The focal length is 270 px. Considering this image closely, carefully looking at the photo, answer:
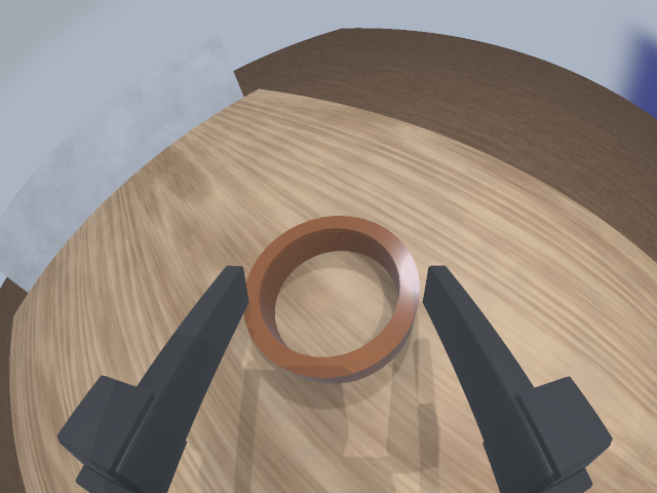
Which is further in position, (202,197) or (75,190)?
(75,190)

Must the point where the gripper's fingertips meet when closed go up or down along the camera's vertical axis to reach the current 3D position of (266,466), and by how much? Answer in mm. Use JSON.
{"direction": "down", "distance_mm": 100}

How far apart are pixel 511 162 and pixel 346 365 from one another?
157.9 centimetres

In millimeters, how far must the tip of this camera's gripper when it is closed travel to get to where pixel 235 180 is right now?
187

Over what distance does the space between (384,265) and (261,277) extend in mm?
74

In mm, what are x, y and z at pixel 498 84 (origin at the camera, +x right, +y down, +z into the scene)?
(1559, -1484, 1811)

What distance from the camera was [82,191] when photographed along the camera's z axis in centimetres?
36.4

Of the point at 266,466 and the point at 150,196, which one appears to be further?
the point at 150,196

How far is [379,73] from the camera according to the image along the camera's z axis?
87.91 inches

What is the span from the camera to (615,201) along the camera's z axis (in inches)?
35.32

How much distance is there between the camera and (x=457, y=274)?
15.1cm

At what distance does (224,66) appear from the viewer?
445mm

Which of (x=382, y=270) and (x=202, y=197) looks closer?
(x=382, y=270)

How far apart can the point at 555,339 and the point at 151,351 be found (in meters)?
0.27

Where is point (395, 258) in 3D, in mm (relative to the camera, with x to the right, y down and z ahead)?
(36, 6, 140)

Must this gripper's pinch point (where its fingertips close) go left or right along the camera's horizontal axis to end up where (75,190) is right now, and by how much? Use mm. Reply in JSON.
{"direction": "left", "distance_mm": 495}

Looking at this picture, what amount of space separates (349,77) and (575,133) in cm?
208.2

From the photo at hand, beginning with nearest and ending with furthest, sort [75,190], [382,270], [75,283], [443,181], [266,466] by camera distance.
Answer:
1. [266,466]
2. [382,270]
3. [443,181]
4. [75,283]
5. [75,190]

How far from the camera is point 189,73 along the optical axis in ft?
1.33

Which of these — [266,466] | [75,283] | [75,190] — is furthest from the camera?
[75,190]

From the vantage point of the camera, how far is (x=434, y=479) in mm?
89

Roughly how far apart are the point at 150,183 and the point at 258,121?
17.3cm

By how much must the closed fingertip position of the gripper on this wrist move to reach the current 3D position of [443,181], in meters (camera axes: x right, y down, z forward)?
(0.089, -0.070, 0.078)

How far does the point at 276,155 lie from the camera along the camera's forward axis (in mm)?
266

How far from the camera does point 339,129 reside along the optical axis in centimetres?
27.2

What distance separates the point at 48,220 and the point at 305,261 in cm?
56.1

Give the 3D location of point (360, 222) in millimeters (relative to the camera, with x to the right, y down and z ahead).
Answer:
(19, -14, 159)
